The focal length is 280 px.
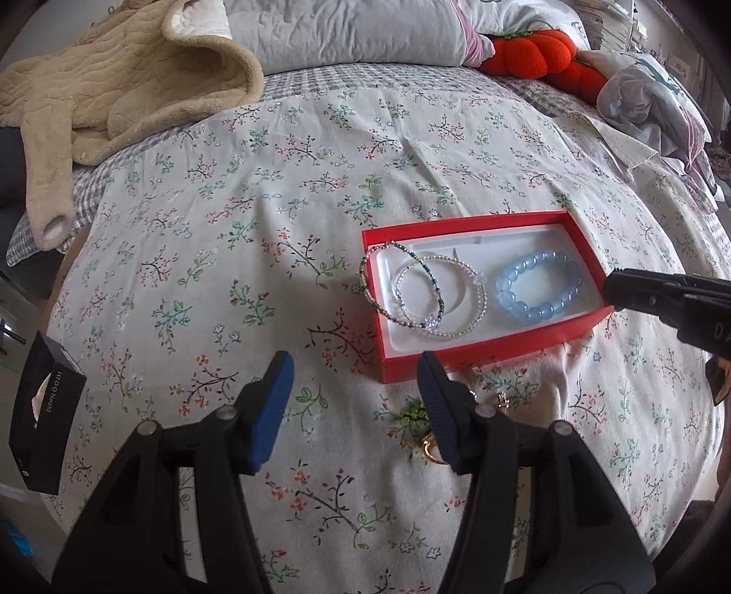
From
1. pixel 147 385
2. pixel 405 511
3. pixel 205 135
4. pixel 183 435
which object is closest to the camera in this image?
pixel 183 435

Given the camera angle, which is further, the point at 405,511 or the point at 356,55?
the point at 356,55

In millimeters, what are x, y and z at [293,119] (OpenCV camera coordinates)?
(-88, -247, 352)

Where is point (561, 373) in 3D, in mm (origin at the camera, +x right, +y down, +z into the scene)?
(150, 62, 154)

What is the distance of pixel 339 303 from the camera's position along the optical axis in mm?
216

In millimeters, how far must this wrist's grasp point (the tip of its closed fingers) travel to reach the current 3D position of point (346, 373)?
60

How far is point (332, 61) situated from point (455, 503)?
781 millimetres

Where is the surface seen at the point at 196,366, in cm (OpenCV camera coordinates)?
(-12.4, 6.2, 19.0)

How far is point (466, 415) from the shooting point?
7.5cm

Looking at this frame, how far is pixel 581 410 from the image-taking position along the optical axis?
0.147 m

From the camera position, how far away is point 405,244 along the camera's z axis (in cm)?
19.3

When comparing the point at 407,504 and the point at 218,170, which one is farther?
the point at 218,170

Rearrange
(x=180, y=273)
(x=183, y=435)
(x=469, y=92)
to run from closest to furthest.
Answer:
(x=183, y=435) < (x=180, y=273) < (x=469, y=92)

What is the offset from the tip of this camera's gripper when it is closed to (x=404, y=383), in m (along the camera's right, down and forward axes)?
(0.035, 0.031, 0.053)

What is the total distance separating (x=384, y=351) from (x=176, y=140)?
18.17 inches

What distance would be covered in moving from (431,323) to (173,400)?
200mm

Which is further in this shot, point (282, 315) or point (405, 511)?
point (282, 315)

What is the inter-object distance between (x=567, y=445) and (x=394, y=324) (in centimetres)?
12.1

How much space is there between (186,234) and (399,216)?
229 mm

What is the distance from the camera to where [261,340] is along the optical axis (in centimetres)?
20.2

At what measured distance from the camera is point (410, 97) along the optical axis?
35.8cm

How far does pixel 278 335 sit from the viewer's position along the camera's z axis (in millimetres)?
204

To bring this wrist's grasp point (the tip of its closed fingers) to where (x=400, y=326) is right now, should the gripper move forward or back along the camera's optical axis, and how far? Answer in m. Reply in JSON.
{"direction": "forward", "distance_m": 0.035}

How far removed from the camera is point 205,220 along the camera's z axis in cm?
27.9

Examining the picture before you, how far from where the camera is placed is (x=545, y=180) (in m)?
0.283

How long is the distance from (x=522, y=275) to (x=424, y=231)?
7.9 cm

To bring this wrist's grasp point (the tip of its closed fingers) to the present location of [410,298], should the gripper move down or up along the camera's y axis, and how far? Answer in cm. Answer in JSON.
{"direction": "up", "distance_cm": 2.8}
